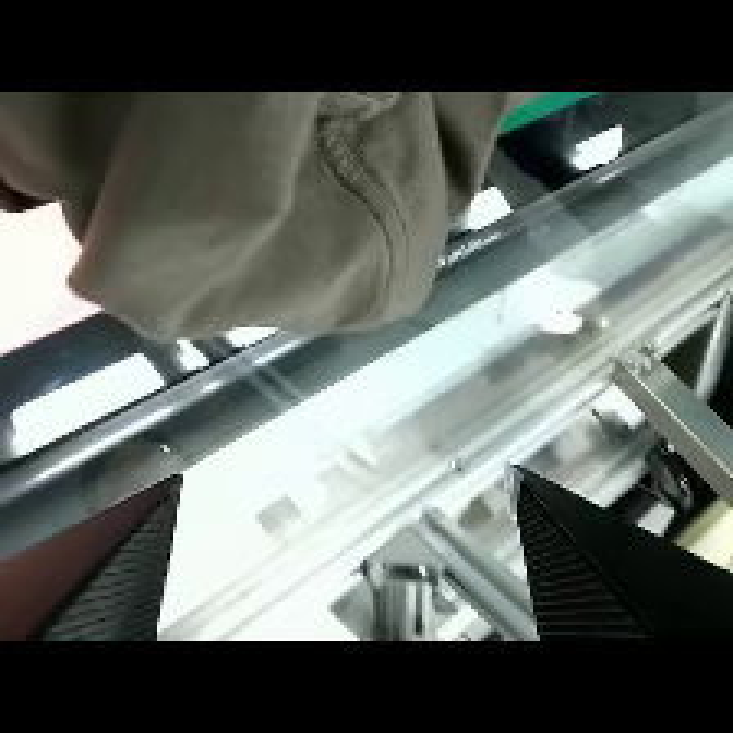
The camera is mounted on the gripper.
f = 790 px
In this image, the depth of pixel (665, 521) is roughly 70 cm.
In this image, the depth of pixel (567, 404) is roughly 47 cm.
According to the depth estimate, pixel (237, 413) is 31 cm from the camera.
